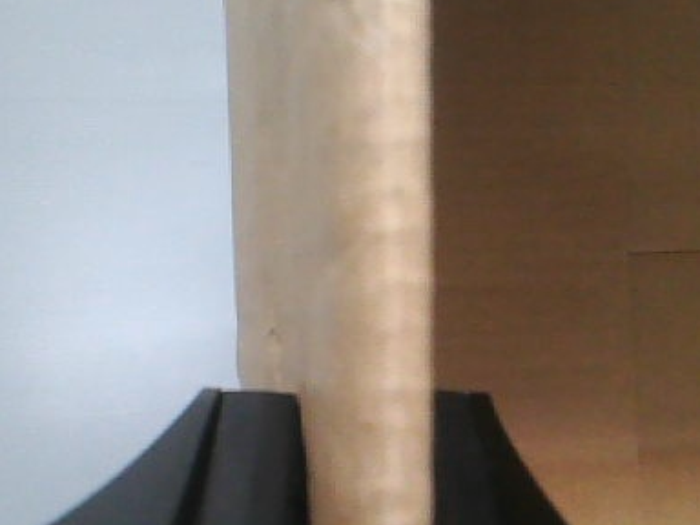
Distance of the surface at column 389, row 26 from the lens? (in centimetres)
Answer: Around 7.8 cm
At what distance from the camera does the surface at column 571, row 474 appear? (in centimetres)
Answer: Around 33.2 cm
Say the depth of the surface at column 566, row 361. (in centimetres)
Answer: Around 33.5 cm
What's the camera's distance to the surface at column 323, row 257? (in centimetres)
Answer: Around 8.9 cm
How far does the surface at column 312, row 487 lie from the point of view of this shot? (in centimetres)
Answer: Around 9.3 cm
